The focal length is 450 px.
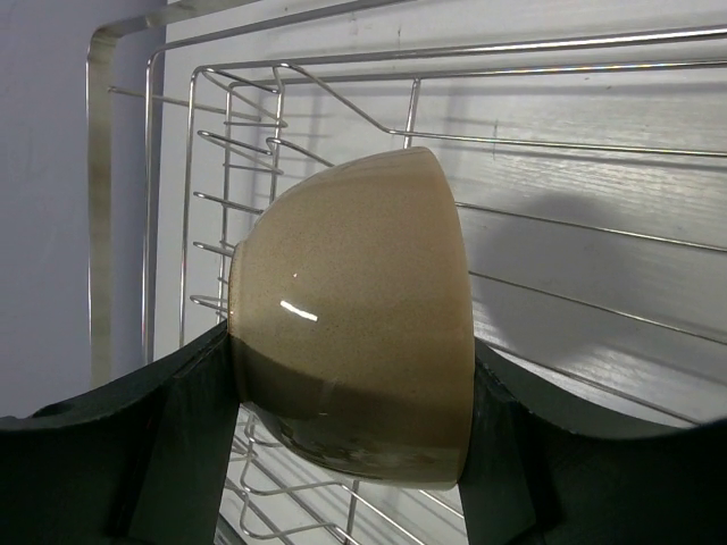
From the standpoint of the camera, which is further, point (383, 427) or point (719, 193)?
point (719, 193)

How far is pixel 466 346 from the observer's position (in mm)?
99

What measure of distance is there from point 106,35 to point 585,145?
0.907ft

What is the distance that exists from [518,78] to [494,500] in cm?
19.2

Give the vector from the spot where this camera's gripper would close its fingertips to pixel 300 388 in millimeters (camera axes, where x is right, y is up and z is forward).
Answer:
(-9, -10, -40)

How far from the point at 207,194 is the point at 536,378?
37.3cm

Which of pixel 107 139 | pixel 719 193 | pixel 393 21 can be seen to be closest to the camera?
pixel 719 193

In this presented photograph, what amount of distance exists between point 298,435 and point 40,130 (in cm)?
45.3

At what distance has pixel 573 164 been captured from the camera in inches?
7.82

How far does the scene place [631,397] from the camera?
19.1 centimetres

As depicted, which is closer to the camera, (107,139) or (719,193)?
(719,193)

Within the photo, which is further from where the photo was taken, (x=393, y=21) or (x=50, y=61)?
(x=50, y=61)

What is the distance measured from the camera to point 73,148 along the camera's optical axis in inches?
17.23

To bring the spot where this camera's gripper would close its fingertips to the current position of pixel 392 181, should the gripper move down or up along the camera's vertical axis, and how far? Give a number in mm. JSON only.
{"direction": "up", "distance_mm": 42}

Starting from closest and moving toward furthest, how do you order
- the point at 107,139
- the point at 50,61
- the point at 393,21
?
the point at 393,21 → the point at 107,139 → the point at 50,61

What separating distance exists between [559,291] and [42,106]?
0.471 meters

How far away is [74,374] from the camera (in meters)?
0.496

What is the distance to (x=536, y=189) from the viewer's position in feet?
0.690

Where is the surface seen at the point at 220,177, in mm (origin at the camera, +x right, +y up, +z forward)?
(-124, 86, 391)

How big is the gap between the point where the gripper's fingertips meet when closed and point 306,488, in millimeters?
249

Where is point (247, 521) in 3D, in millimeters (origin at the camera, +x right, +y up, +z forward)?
(-108, -231, 413)

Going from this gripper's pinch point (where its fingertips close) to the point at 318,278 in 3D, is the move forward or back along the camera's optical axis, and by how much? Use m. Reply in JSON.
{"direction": "back", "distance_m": 0.041}

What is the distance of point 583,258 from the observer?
199 millimetres

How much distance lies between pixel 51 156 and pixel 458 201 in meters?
0.407

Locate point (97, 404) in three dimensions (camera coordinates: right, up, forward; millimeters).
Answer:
(-46, -23, 77)

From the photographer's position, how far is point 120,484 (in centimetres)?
7.1

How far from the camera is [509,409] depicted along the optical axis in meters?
0.080
